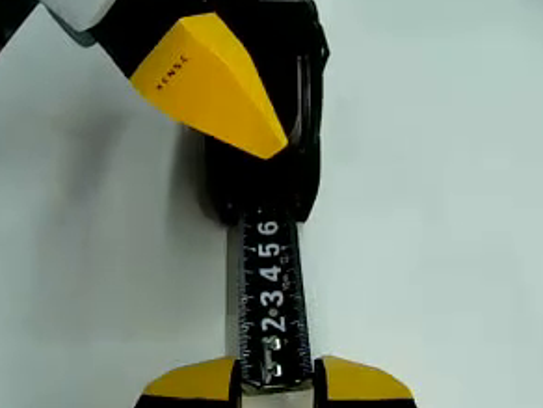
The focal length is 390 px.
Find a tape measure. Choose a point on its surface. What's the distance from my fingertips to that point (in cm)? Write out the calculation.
Where the fingertips would meet: at (289, 346), depth ≈ 12.5 cm
Tape measure: at (270, 308), depth ≈ 12.9 cm
Ahead = object depth − fingertip depth = 12.9 − 12.5 = 0.4 cm
Right of the fingertips ≈ -0.6 cm
Down from the fingertips ≈ -1.3 cm
Straight-line distance = √(ahead² + right² + down²) = √(0.4² + (-0.6)² + (-1.3)²) = 1.5 cm
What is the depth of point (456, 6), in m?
0.322
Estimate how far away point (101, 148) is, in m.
0.209
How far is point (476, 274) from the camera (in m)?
0.152
